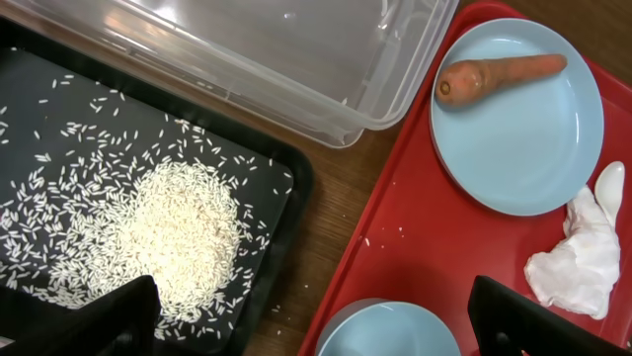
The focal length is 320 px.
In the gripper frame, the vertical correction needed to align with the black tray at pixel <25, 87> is 28 mm up.
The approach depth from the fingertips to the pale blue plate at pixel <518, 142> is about 228 mm.
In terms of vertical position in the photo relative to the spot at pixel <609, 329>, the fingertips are further up.
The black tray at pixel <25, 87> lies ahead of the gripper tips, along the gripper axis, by 176 mm.
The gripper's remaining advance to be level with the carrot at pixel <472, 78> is 207 mm.
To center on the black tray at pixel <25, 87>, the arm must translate left.
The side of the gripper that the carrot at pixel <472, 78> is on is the right.
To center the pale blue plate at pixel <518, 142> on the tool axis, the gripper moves 201 mm right and 34 mm down.
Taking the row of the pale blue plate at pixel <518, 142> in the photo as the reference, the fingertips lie below it.
